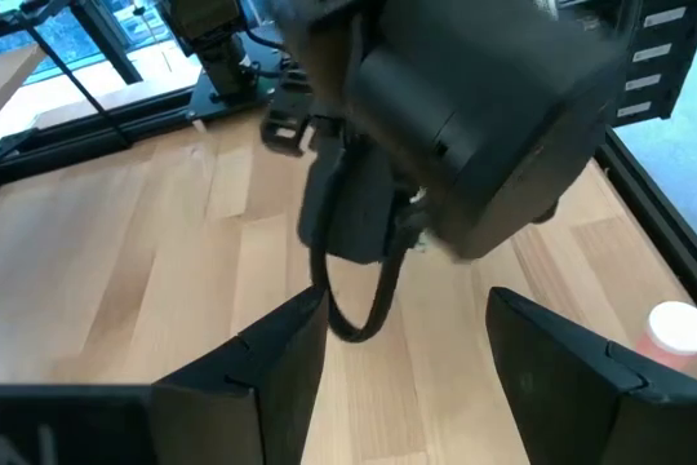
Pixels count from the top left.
How far away does the white cap sit from the point where this was shot in centimeters? Round it.
=> I'd say 20cm.
In which lateral direction, left or right, does the white cap sit relative to the gripper?
=> Should be right.
To aim at the white cap, must I shift up or down in what my camera sees?
=> Down, in its own frame.
